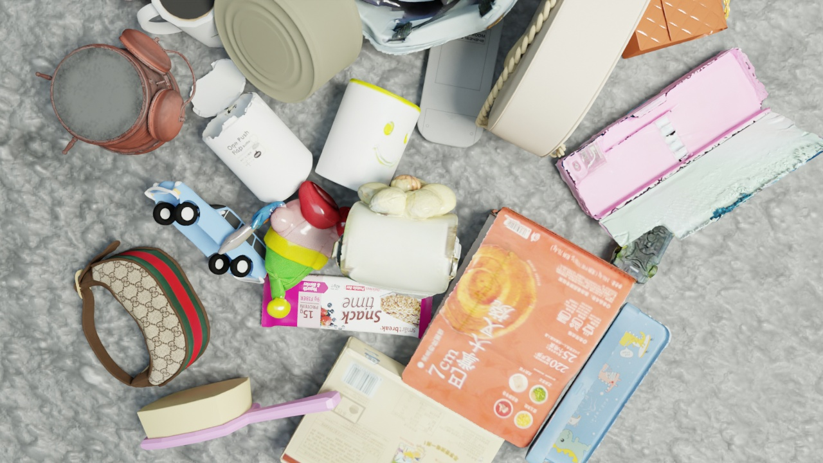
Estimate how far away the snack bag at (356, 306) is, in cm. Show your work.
Edge pixels: (262, 298), (431, 310)
Real span parallel to the image plane: about 19.5 cm
Span in pixels = sqrt((431 - 262)^2 + (310 - 298)^2) = 169 px
Focal length: about 590 px
Distance from the camera = focal length * real span / span in pixels = 590 * 19.5 / 169 = 68.1 cm
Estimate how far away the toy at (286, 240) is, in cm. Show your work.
Edge pixels: (311, 181), (275, 317)
Real span parallel to the image plane: about 15.0 cm
Span in pixels = sqrt((311 - 275)^2 + (317 - 181)^2) = 141 px
Distance from the camera = focal length * real span / span in pixels = 590 * 15.0 / 141 = 62.8 cm
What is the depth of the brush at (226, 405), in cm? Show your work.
Edge pixels: (140, 444), (340, 394)
Real span parallel to the image plane: about 22.5 cm
Span in pixels = sqrt((340 - 140)^2 + (444 - 394)^2) = 206 px
Distance from the camera = focal length * real span / span in pixels = 590 * 22.5 / 206 = 64.4 cm
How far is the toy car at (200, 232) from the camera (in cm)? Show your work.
Edge pixels: (155, 183), (264, 281)
Real span parallel to the image plane: about 15.7 cm
Span in pixels = sqrt((264 - 155)^2 + (281 - 183)^2) = 147 px
Distance from the camera = focal length * real span / span in pixels = 590 * 15.7 / 147 = 63.0 cm
